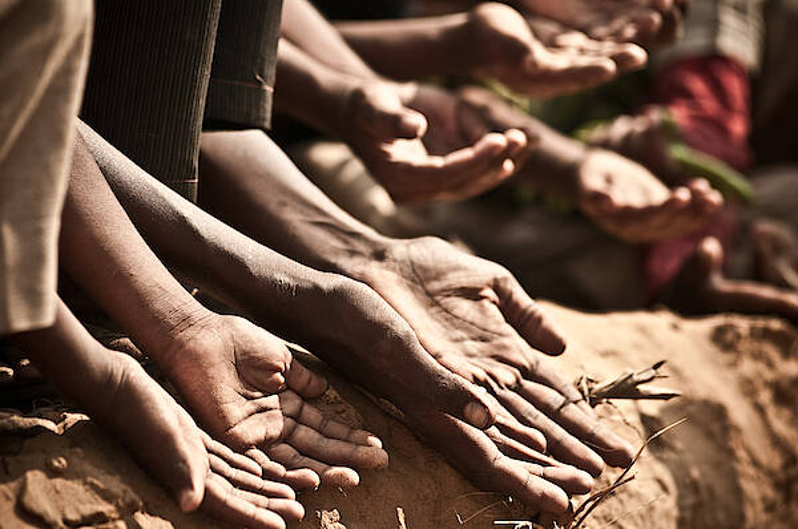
[request] What depth would a depth sensor at the camera report for the small stick seen at <627, 387>?
[reply] Relative to the camera, the small stick seen at <627, 387> sits at a depth of 29.3in.
[request] If I'm looking through this camera, how far away is the spot at pixel <389, 31>?
[reply] The scene depth at the spot at pixel <389, 31> is 38.7in.
[request] Looking at this photo, is the spot at pixel <480, 29> or the spot at pixel <178, 443> farther from where the picture was taken?
[reply] When the spot at pixel <480, 29> and the spot at pixel <178, 443> are compared by camera distance, the farther is the spot at pixel <480, 29>.
[request] The spot at pixel <131, 376> is how far from the camera?
[reply] From where the picture was taken, the spot at pixel <131, 376> is about 23.2in away.
